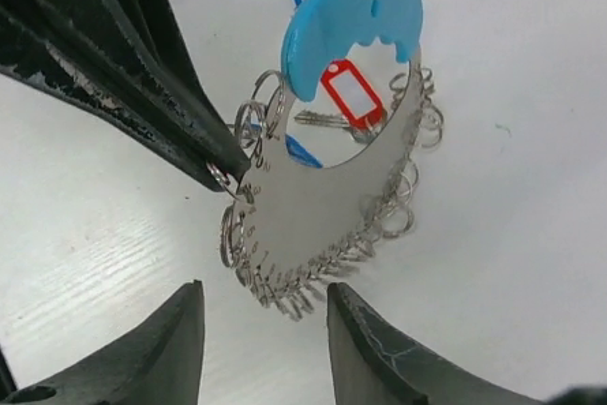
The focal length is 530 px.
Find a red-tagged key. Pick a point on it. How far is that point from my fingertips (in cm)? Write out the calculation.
Where the fingertips would meet: at (266, 292), depth ≈ 14.9 cm
Red-tagged key: at (347, 86), depth ≈ 30.8 cm
Ahead = object depth - fingertip depth = 30.8 - 14.9 = 15.9 cm
Right of the fingertips ≈ 4.5 cm
Down from the fingertips ≈ -10.1 cm
Total distance = sqrt(ahead^2 + right^2 + down^2) = sqrt(15.9^2 + 4.5^2 + (-10.1)^2) = 19.4 cm
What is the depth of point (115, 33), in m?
0.120
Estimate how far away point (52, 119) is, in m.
0.315
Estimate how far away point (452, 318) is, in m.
0.281
